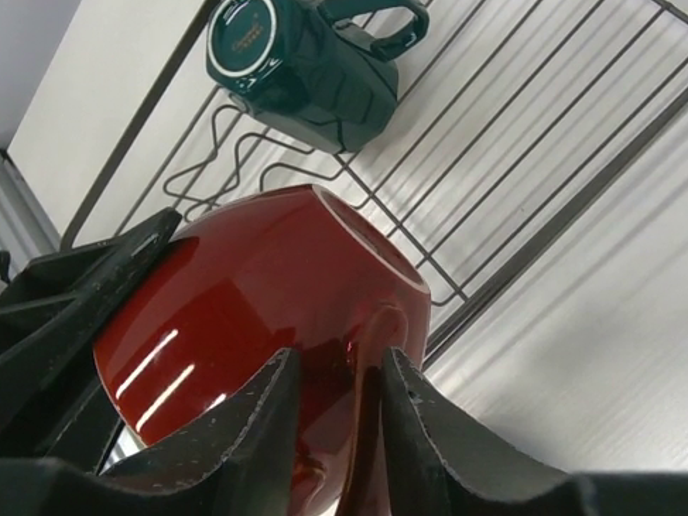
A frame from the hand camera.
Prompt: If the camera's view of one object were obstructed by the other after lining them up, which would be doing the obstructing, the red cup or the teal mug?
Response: the red cup

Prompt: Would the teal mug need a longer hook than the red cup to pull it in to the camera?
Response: yes

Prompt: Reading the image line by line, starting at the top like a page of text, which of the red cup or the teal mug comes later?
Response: the red cup

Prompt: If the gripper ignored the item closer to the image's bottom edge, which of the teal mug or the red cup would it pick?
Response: the teal mug

